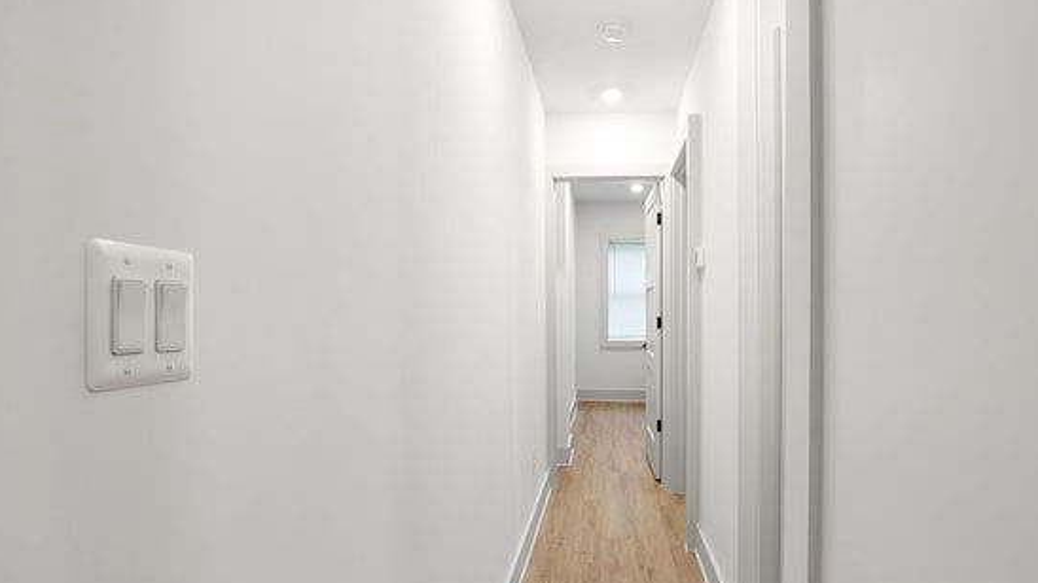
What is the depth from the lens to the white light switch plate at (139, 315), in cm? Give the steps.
Edge pixels: (136, 243), (136, 387)
Actual span across the view ≈ 11.8 cm
Apparent span = 387 − 243 = 144 px
Focal length ≈ 700 px
Depth = focal length × actual span ÷ apparent span = 700 × 11.8 ÷ 144 = 57.4 cm
